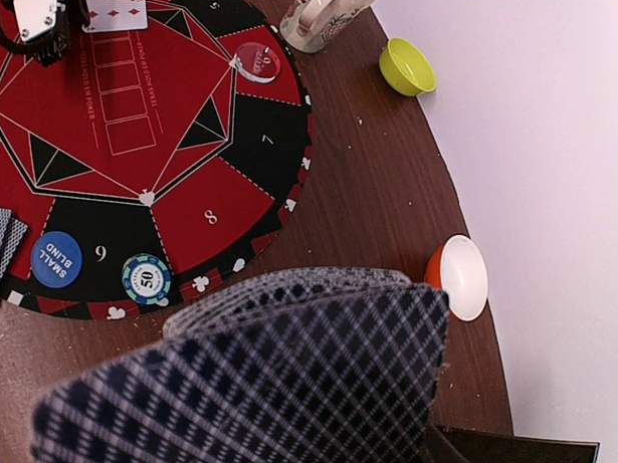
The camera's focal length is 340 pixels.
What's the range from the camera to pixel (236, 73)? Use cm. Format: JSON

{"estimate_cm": 37.5}

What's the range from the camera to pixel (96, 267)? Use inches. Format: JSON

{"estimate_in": 9.9}

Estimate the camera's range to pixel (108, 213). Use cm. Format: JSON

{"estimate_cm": 26.8}

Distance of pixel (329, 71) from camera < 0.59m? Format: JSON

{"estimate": true}

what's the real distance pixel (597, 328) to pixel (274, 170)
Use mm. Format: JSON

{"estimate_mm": 539}

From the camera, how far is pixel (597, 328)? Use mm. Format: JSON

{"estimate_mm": 388}

